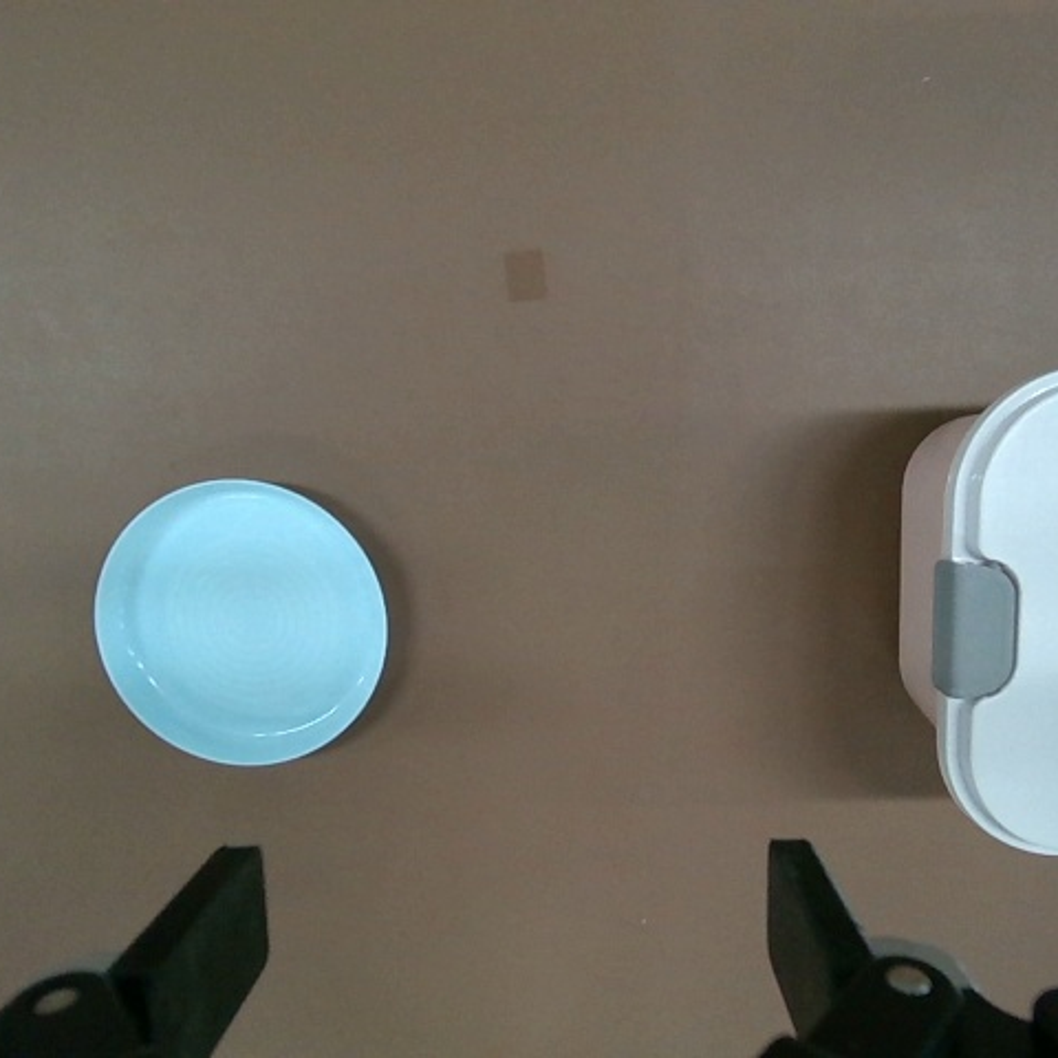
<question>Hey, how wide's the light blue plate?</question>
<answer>18.6 cm</answer>
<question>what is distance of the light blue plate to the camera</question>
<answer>55.2 cm</answer>
